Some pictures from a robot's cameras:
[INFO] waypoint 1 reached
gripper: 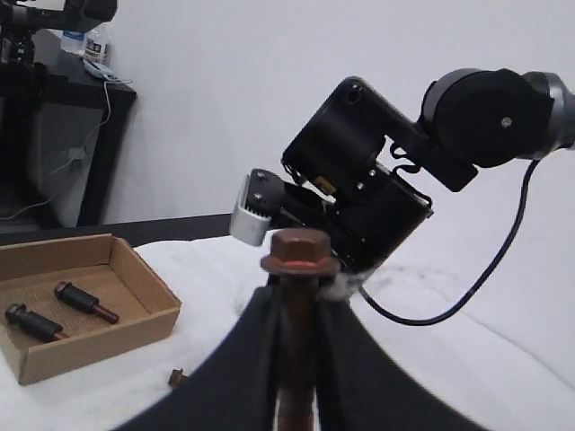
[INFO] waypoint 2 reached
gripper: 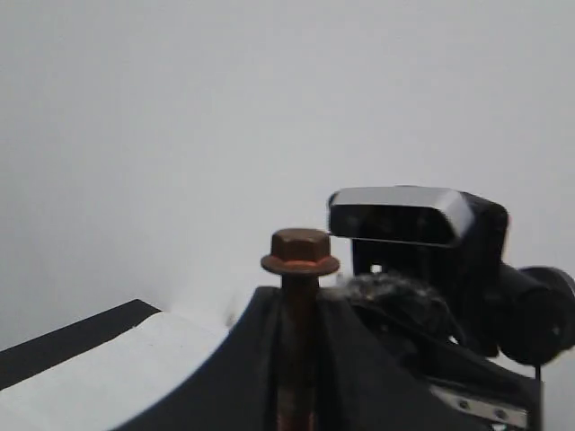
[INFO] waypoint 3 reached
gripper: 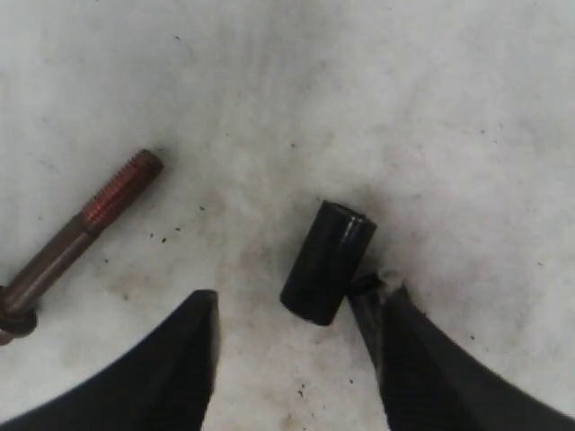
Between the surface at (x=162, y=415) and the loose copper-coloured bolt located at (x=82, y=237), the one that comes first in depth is the surface at (x=162, y=415).
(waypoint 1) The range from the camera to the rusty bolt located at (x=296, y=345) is 10.6cm.
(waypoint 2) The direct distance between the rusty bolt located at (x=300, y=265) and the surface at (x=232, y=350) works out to 2.8cm.
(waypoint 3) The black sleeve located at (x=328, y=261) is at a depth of 13.1cm.
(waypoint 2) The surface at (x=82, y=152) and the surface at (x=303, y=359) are 91.3cm apart.
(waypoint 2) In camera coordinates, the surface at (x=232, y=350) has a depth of 8.4cm.
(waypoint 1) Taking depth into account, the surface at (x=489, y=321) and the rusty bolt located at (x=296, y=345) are 76.4cm apart.
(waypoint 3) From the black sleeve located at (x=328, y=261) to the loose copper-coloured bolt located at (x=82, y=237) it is 7.5cm.
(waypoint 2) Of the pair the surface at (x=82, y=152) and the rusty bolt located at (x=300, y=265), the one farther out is the surface at (x=82, y=152).
